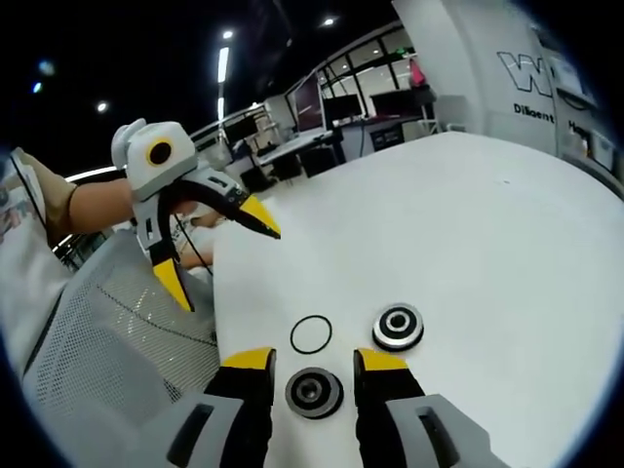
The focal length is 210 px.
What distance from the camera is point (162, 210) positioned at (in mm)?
168

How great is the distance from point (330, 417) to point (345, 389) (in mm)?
28

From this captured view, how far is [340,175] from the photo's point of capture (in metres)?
0.522

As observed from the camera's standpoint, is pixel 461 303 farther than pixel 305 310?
No

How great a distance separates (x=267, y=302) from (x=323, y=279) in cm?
7.3

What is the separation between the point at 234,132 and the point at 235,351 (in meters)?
2.959

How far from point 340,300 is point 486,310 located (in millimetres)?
152

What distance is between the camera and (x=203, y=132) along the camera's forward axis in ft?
10.521

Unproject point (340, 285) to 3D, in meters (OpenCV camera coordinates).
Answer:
(0.029, 0.042, 0.229)

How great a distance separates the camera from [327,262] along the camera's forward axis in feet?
0.871

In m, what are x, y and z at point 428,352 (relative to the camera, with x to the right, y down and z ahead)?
(0.094, 0.086, 0.136)

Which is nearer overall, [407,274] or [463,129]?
[407,274]

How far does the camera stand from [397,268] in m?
0.220

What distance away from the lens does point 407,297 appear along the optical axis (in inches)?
7.31

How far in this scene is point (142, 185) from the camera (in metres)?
0.138

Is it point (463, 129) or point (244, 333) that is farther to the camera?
point (463, 129)

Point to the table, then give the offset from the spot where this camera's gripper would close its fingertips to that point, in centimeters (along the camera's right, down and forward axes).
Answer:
(468, 225), offset (21.1, -9.3, 10.4)

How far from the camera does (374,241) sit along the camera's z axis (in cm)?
26.8
